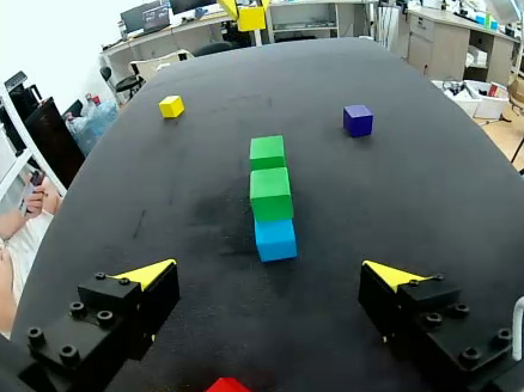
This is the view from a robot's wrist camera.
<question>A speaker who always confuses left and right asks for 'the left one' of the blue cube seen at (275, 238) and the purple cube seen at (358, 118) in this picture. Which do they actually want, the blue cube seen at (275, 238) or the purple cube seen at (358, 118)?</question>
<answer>the purple cube</answer>
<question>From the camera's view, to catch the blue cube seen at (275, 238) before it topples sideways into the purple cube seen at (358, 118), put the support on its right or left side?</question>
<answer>right</answer>
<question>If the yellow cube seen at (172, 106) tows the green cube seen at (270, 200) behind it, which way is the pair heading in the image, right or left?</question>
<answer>left</answer>
